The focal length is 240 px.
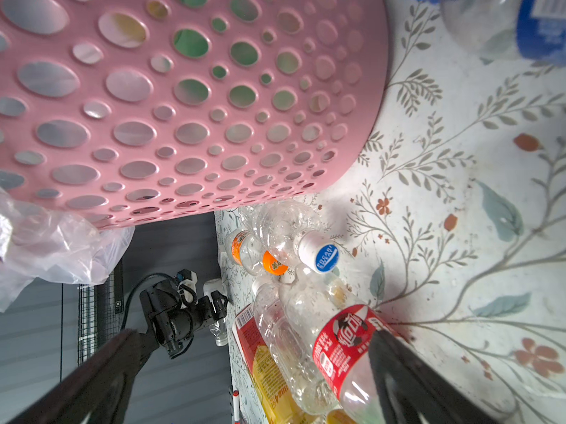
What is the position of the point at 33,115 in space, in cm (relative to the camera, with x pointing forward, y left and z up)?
(8.3, 10.0, 3.6)

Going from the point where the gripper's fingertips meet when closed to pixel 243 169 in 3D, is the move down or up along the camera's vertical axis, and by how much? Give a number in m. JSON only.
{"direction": "up", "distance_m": 0.075}

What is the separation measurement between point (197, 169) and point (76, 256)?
9.5 cm

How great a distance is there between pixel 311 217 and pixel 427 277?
0.112 m

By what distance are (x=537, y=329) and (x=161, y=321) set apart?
1.779 feet

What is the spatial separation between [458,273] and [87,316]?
31.32 inches

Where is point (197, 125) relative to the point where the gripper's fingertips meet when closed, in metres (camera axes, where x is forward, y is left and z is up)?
(0.026, 0.033, 0.091)

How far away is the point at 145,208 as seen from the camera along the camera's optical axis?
14.6 cm

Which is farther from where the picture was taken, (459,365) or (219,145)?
(459,365)

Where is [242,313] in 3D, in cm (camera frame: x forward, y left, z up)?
(34.9, 6.2, -14.0)

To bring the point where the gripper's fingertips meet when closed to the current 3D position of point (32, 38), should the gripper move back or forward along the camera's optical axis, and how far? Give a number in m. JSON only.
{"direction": "back", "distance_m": 0.019}

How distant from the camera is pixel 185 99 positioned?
0.111 m

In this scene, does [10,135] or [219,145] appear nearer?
[10,135]

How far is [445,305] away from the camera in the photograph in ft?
0.540

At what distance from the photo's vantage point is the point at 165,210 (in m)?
0.159

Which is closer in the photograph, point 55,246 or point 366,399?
point 55,246

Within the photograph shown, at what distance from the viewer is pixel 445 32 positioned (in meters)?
0.151

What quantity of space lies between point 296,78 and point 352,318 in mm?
157

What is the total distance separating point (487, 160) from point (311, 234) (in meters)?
0.125

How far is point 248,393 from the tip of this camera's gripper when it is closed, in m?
0.581

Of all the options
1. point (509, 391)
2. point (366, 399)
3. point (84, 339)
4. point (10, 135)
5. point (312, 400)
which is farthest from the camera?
point (84, 339)

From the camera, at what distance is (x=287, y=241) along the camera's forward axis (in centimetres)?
23.3

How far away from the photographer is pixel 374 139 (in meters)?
0.201

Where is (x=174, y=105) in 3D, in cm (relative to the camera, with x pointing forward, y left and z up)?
(10.9, 5.3, 4.9)

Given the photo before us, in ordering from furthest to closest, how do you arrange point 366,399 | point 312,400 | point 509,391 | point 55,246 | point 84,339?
point 84,339 → point 312,400 → point 366,399 → point 509,391 → point 55,246

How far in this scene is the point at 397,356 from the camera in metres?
0.084

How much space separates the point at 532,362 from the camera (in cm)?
13.3
